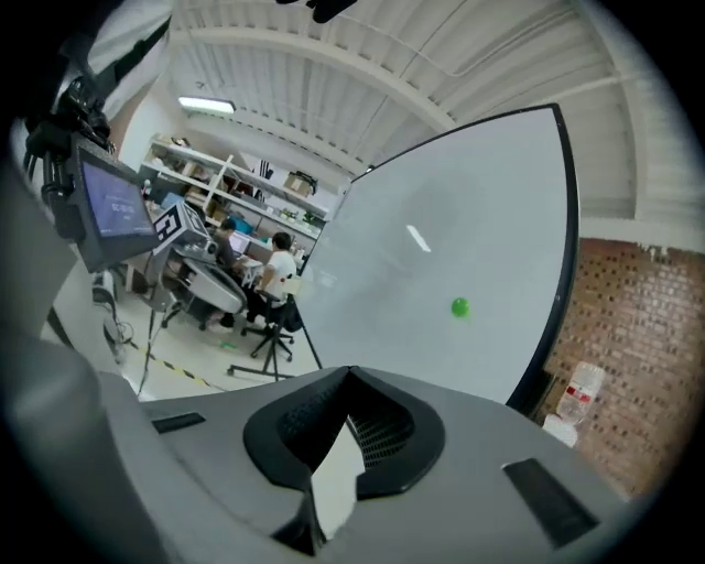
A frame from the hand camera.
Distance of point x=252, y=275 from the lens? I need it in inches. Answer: 87.9
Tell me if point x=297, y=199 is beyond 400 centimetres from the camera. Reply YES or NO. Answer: NO
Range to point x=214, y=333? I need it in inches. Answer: 59.0
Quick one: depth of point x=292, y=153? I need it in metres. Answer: 2.672
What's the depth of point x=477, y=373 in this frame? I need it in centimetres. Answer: 19.4
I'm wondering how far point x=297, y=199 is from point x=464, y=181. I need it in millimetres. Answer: 2653
